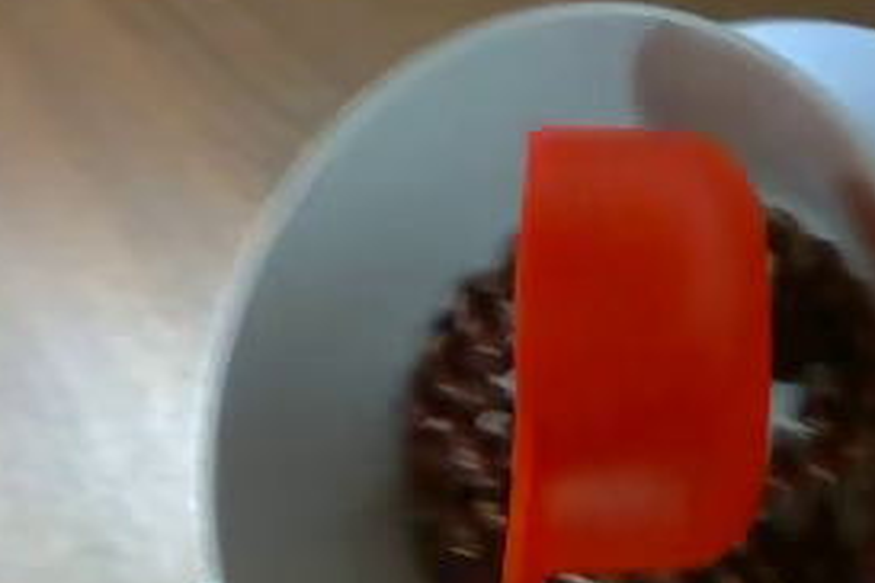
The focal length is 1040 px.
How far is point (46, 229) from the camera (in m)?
0.375
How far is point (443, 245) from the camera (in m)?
0.193
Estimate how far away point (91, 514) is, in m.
0.325
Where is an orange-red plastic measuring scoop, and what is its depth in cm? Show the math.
Position in the image: (645, 251)
Opposite edges: (634, 569), (651, 134)
Size in pixels = sqrt((651 - 634)^2 + (569 - 134)^2) = 435 px
Real size ≈ 4.9 cm
Distance from the camera = focal length * real size / size in pixels = 1040 * 4.9 / 435 = 11.7 cm
